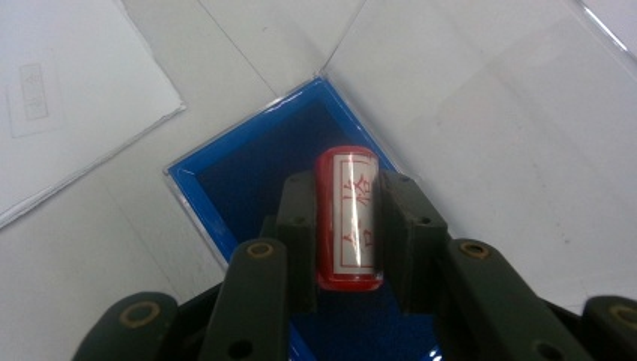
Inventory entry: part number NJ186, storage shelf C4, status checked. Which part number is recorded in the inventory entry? NJ186
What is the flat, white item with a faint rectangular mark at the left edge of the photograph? It appears to be a sheet of paper or a stack of paper.
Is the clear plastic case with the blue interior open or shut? The case is open.
Compute the depth of the surface at (323,265) in camera coordinates. The distance between the lens and the surface at (323,265) is 8.9 cm.
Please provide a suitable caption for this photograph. A dark robotic gripper grasps a small red cylindrical object above a blue pad in a clear case.
